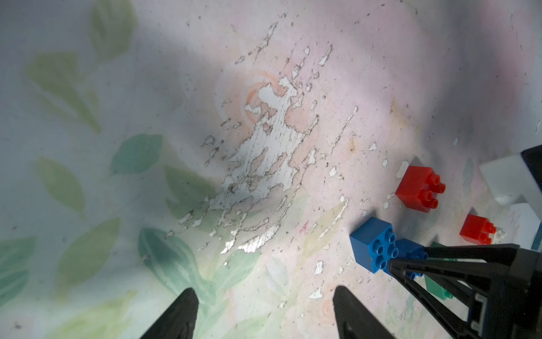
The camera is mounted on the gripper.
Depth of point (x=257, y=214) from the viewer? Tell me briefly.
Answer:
From the viewpoint of this photo, point (x=257, y=214) is 12.8 cm away.
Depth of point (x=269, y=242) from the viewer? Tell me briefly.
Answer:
From the viewpoint of this photo, point (x=269, y=242) is 13.6 cm away.
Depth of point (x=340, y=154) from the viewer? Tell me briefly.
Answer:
From the viewpoint of this photo, point (x=340, y=154) is 15.0 cm away.
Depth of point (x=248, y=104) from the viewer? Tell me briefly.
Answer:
From the viewpoint of this photo, point (x=248, y=104) is 11.3 cm away.
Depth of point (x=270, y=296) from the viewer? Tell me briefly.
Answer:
From the viewpoint of this photo, point (x=270, y=296) is 14.4 cm away.
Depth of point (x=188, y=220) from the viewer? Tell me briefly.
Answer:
From the viewpoint of this photo, point (x=188, y=220) is 11.0 cm away.
